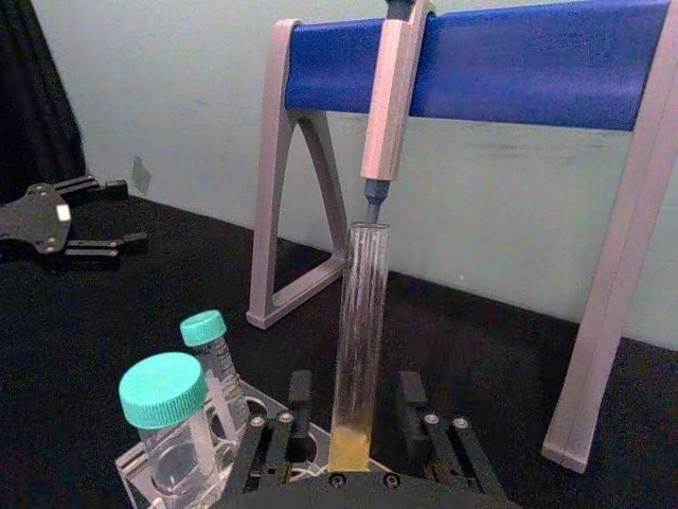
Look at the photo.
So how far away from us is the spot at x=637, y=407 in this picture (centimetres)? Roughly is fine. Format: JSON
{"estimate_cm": 31}

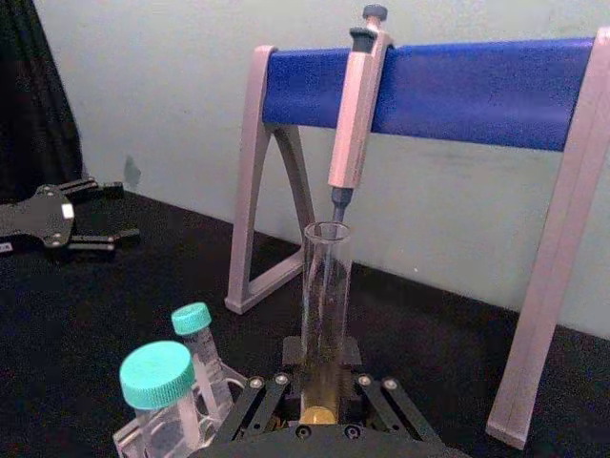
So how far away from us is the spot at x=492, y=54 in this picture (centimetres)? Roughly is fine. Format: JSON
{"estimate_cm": 25}

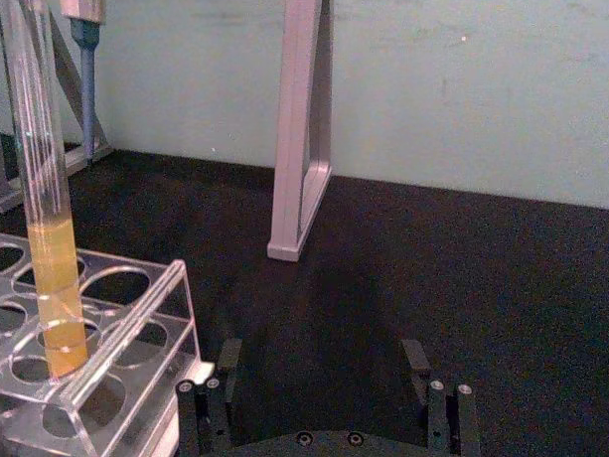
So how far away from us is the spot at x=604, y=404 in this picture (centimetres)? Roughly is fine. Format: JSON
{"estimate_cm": 21}

